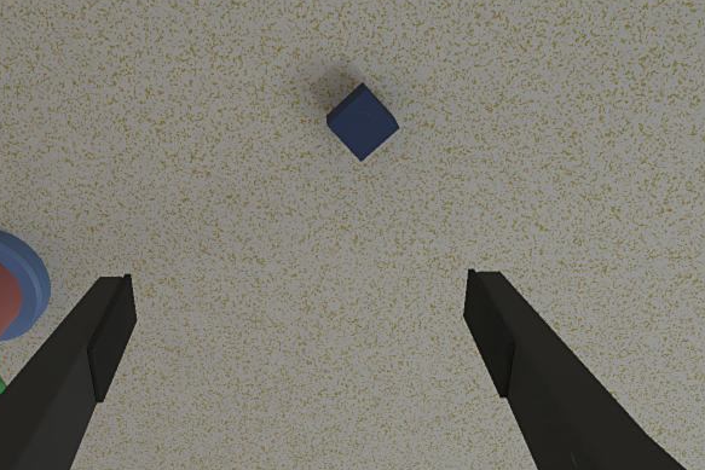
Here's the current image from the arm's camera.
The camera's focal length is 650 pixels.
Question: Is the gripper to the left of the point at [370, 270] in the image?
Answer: yep

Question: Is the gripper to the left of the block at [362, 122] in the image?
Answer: yep

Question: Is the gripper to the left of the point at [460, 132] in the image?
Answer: yep

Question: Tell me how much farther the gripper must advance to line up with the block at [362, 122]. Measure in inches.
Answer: 11.5in from the fingertips.

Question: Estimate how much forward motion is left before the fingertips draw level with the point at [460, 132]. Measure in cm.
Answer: 32.2cm more.

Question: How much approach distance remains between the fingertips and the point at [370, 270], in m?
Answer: Looks like 0.320m.

